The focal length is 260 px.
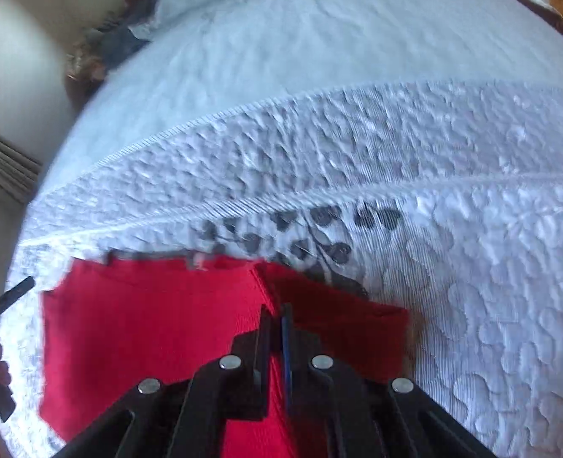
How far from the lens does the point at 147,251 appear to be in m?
0.275

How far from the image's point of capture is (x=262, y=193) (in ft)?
0.831

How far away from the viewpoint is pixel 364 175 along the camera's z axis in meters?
0.220

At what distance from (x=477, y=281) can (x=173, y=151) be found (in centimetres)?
38.5

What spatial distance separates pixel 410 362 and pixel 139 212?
0.346 metres

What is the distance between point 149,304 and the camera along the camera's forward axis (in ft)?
0.757

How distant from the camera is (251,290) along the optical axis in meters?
0.199

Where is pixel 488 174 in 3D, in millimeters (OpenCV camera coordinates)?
(181, -52, 169)

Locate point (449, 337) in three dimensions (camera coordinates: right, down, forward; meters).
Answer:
(0.116, 0.071, 0.137)

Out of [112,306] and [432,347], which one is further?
[112,306]

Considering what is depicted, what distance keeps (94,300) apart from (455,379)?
0.382 m

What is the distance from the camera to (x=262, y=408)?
0.067 meters

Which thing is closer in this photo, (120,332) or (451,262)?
(451,262)

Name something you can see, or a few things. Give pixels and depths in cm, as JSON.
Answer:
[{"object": "sweater", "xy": [147, 330], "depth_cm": 21.6}]

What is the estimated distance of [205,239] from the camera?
255 millimetres

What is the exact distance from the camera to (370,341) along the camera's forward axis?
0.151 meters

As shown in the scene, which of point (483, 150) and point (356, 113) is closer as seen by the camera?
point (483, 150)

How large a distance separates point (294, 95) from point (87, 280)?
0.372 meters
